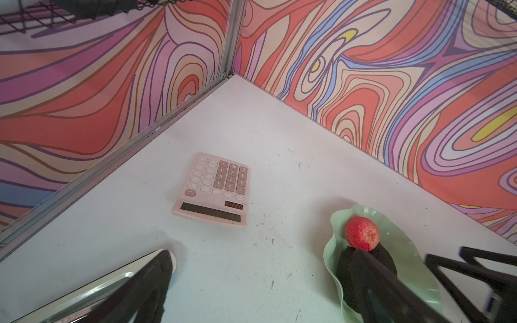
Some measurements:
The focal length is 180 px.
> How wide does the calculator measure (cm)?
11.9 centimeters.
